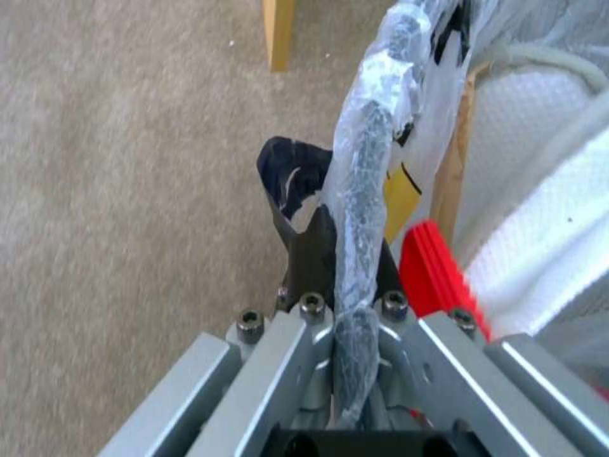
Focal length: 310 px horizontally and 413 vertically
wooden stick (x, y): 451,166
